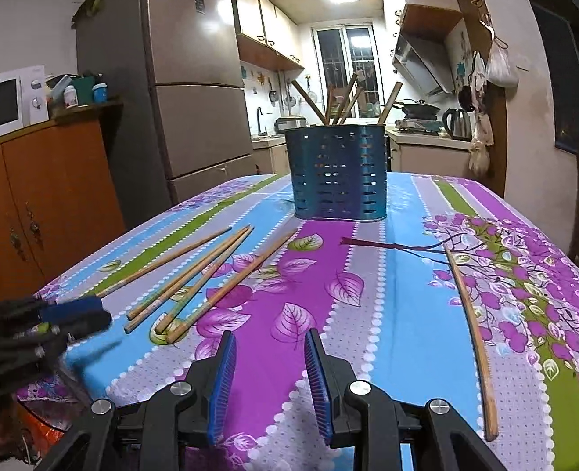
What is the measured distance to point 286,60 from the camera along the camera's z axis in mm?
2521

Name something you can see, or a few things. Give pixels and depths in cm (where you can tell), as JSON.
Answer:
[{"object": "orange wooden cabinet", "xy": [28, 195]}, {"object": "barred window", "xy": [347, 61]}, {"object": "floral striped tablecloth", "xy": [357, 362]}, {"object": "blue perforated utensil holder", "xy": [337, 172], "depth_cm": 37.3}]

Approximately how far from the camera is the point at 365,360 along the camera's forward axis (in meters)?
0.156

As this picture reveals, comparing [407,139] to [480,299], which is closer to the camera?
[480,299]

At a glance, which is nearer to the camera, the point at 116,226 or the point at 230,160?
the point at 116,226

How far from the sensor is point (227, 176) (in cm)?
111.7

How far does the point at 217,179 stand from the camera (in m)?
1.058

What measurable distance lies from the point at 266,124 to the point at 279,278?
9.605ft

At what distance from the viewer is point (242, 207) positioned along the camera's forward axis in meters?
0.516

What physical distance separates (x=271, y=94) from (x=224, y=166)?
7.657 ft

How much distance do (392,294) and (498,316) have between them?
0.099 metres

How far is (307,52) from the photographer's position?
2.915 m

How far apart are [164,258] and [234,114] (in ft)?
3.260

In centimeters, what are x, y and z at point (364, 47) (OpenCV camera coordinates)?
(100.2, -244.2, 277.9)

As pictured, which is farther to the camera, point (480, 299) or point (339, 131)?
point (339, 131)

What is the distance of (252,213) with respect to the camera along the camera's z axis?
18.64 inches

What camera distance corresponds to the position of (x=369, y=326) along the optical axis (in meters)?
0.186

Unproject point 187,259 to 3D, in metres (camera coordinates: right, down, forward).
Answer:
(-0.130, 0.030, 0.329)
